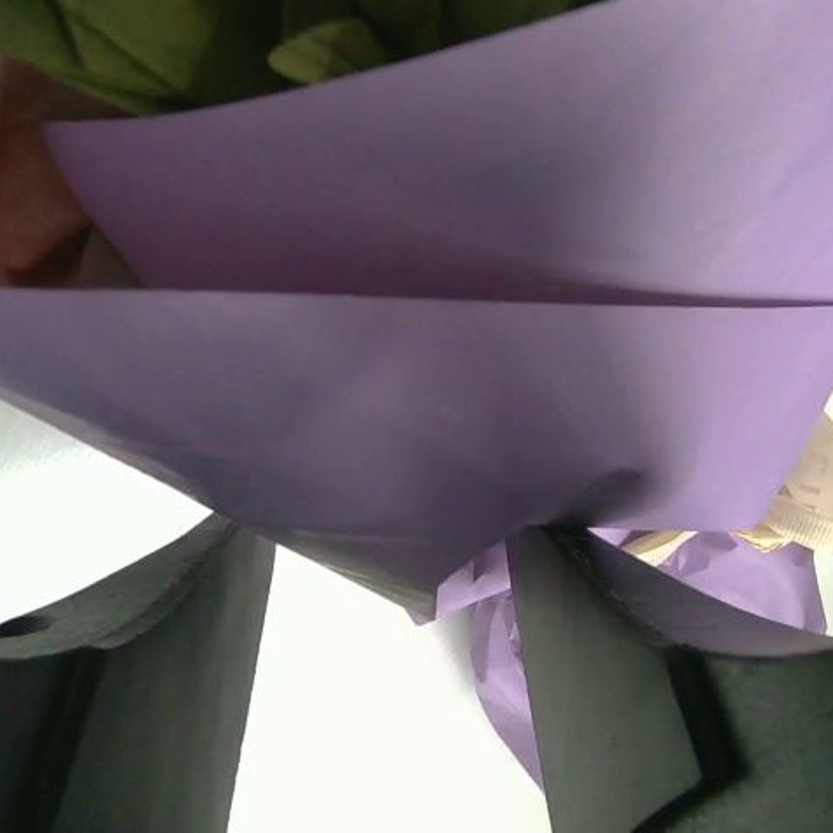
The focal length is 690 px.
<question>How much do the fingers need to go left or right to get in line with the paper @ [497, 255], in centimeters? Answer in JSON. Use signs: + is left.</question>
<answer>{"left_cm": -1.5}</answer>
